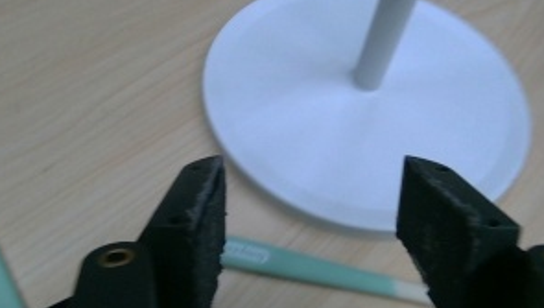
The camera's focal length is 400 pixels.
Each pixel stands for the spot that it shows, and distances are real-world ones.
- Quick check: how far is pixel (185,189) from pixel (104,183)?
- Estimated: 0.154 m.
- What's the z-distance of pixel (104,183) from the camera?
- It's 0.221 m away.
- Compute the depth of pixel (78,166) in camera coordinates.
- It's roughly 0.226 m from the lens.
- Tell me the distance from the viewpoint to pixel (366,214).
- Estimated at 0.207 m.
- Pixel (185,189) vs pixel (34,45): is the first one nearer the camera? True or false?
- true
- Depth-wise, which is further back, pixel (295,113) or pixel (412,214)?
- It would be pixel (295,113).
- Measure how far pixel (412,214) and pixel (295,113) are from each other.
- About 0.155 m, straight-line.
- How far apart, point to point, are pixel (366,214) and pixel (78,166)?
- roughly 0.161 m
